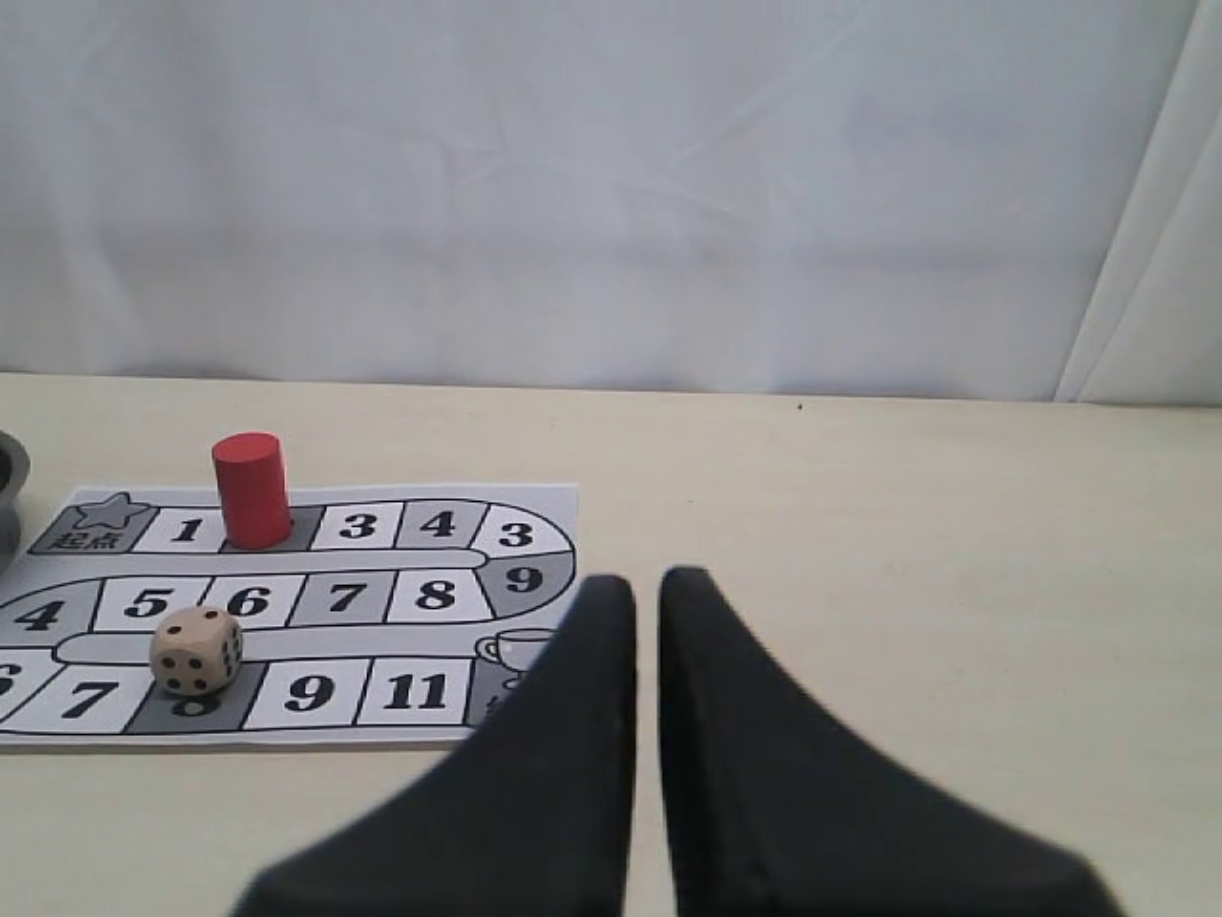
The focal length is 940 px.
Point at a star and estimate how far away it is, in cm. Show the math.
Location: (111, 514)
Endpoints: (76, 509), (140, 512)
Span in pixels = √((140 − 76)² + (512 − 509)²) = 64 px
True span ≈ 3.7 cm
Distance = focal length × true span / span in pixels = 940 × 3.7 / 64 = 54.3 cm
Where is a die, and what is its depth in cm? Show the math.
Location: (197, 640)
Endpoints: (195, 606), (195, 694)
Span in pixels = 694 − 606 = 88 px
True span ≈ 3.7 cm
Distance = focal length × true span / span in pixels = 940 × 3.7 / 88 = 39.5 cm
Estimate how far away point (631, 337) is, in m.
0.703
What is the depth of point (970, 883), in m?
0.052
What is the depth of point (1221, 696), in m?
0.435
